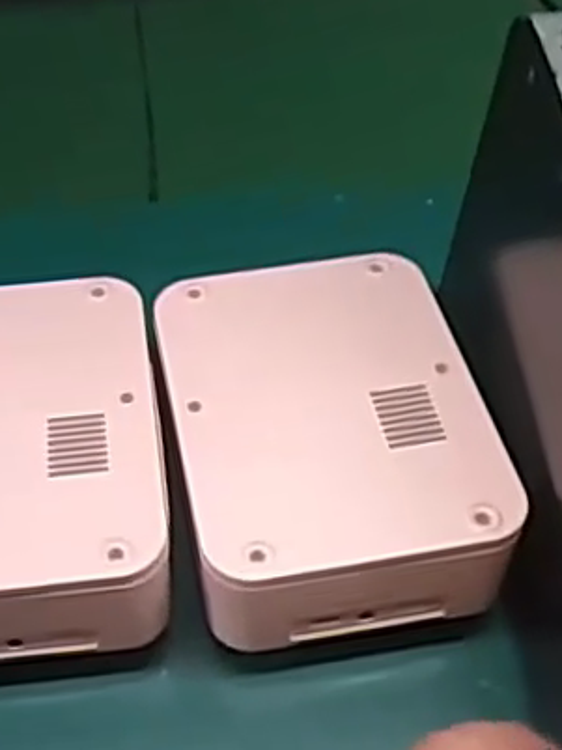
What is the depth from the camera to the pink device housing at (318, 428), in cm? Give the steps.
Edge pixels: (315, 260), (382, 628)
True size across the view ≈ 12.5 cm
Size in the image = √((382 − 315)² + (628 − 260)²) = 374 px
Focal length ≈ 1070 px
Depth = focal length × true size ÷ size in the image = 1070 × 12.5 ÷ 374 = 35.8 cm
